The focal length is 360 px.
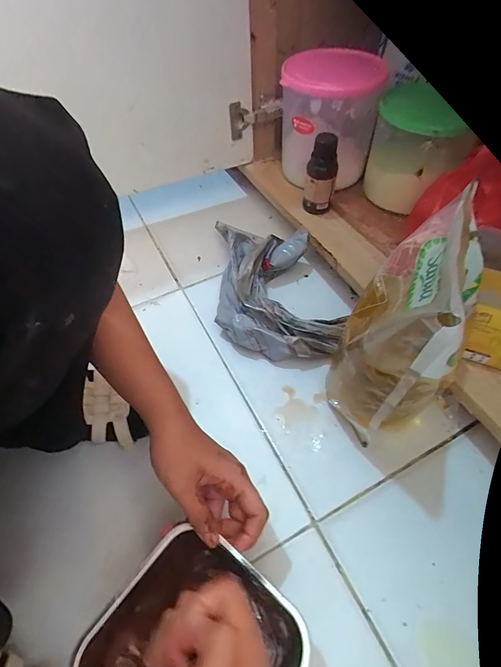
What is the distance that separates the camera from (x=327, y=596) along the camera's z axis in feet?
1.173

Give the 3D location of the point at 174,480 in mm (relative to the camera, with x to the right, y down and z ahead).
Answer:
(-62, 121, 296)

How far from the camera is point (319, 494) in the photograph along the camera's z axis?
16.16 inches

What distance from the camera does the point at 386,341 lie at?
0.289 meters

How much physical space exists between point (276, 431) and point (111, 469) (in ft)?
0.677

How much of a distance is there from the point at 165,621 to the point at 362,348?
24.9cm

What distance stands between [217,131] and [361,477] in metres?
0.603

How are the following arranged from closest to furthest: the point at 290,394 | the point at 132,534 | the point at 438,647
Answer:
1. the point at 438,647
2. the point at 132,534
3. the point at 290,394

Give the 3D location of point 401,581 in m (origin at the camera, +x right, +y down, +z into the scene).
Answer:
(0.151, 0.249, 0.360)

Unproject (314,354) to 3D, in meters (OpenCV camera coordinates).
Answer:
(0.089, 0.029, 0.495)

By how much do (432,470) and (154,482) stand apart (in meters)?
0.331

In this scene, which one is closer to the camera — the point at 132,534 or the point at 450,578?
the point at 450,578

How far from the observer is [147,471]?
1.443 ft

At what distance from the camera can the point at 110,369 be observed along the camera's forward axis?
1.050 ft

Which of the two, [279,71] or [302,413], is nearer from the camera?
[302,413]

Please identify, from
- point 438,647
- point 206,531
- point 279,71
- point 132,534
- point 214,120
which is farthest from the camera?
point 214,120

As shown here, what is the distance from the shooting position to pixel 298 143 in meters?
0.567

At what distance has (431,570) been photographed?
36.7 cm

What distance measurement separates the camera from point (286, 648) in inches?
11.58

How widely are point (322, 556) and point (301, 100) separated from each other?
1.922ft

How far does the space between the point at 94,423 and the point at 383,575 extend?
1.163 ft

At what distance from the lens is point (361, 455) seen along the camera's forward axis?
0.434 m

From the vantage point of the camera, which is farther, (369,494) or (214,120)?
(214,120)
